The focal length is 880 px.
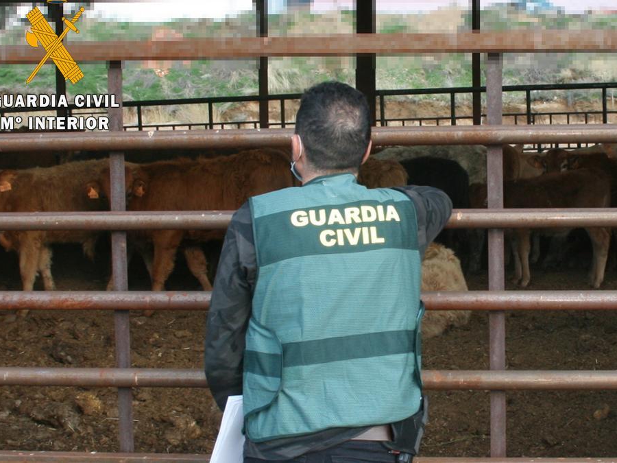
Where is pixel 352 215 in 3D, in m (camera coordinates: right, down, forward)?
(0.12, -0.04, 2.30)

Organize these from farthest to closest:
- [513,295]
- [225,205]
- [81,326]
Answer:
[225,205], [81,326], [513,295]

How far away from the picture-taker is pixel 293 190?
2.37m

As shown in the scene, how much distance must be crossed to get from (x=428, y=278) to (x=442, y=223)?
18.2 ft

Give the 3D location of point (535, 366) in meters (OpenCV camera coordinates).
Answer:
(1.69, 1.00, 6.48)

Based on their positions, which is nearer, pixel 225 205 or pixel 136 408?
pixel 136 408

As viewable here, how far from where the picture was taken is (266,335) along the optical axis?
2.33m

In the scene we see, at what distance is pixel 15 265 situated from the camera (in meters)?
11.2

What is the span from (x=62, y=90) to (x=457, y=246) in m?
8.72

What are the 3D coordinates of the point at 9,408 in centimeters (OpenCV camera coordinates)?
(-200, 118, 592)

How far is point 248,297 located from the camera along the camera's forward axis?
2396 mm

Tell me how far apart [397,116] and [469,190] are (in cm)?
1812

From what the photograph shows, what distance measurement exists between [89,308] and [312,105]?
1533 mm

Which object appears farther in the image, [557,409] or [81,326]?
[81,326]

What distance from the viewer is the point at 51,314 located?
8286 millimetres

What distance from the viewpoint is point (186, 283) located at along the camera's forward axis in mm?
10935

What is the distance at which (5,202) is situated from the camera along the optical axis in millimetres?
9646

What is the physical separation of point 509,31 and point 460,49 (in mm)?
204

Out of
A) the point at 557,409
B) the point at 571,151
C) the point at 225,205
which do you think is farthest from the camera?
the point at 571,151

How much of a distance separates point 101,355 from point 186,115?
24.7 m

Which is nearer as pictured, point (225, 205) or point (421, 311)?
point (421, 311)

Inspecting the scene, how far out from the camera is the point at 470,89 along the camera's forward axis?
1530 cm

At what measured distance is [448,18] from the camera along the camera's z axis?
60.1 ft
